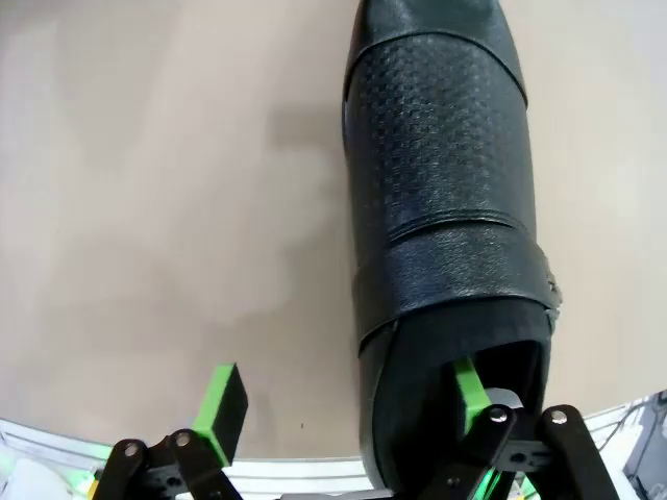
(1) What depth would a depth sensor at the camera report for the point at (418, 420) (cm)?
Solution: Roughly 11.3 cm.
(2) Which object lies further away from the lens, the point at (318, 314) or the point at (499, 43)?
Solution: The point at (318, 314) is the more distant one.
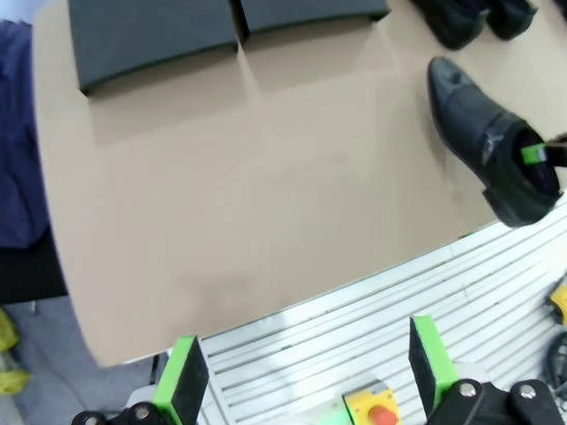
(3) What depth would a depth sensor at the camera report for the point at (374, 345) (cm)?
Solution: Roughly 60.8 cm.
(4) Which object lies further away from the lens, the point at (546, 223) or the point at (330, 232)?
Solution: The point at (546, 223) is the more distant one.
